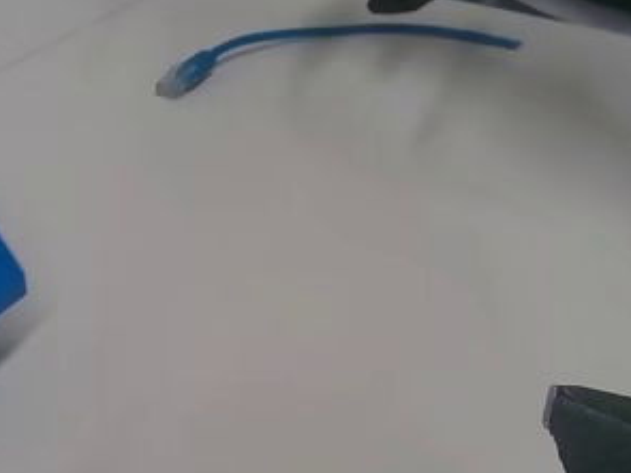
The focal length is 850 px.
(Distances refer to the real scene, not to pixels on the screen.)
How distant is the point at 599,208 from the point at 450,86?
116 millimetres

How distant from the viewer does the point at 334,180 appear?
357 mm

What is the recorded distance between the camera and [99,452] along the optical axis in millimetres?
214

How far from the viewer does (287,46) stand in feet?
1.545

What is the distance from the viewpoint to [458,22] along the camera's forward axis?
20.76 inches

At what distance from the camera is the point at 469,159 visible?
386mm

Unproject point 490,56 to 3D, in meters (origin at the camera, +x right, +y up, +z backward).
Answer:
(0.093, 0.095, -0.488)

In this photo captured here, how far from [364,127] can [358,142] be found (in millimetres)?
17

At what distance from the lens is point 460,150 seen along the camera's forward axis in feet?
1.283

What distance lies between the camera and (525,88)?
456mm

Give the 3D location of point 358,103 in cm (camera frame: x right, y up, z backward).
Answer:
(1.9, 6.2, -42.0)

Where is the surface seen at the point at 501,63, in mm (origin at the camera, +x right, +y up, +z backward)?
(97, 91, -481)

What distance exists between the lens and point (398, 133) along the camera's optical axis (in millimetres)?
399

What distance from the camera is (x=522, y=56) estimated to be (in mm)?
493
